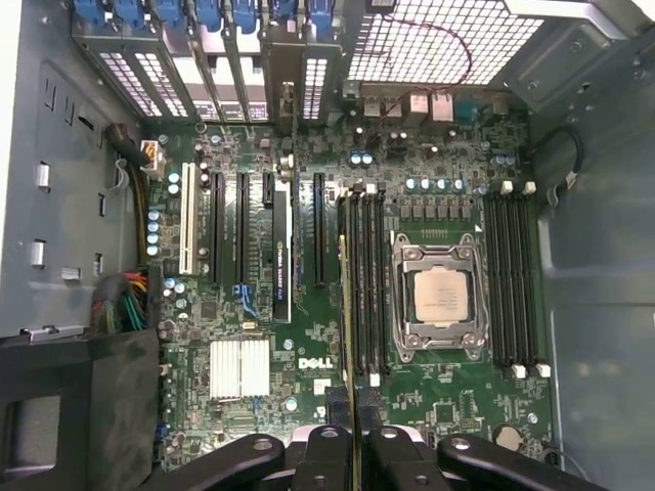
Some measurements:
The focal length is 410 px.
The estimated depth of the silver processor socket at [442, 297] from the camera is 32 cm.
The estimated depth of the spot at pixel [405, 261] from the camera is 33 cm.
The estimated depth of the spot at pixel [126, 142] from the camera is 26 cm.
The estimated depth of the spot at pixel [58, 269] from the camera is 21 cm.
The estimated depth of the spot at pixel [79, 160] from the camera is 23 cm.
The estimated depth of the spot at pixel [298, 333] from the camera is 32 cm.
